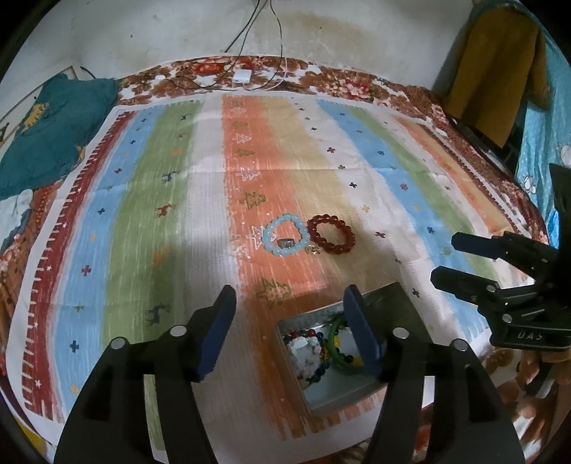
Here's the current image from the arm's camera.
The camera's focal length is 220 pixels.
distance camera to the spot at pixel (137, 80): 57.3 cm
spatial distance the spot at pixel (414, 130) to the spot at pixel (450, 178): 30.9 cm
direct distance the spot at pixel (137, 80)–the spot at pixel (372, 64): 114.5 cm
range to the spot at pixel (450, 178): 53.0 cm
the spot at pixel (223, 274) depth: 25.4 cm
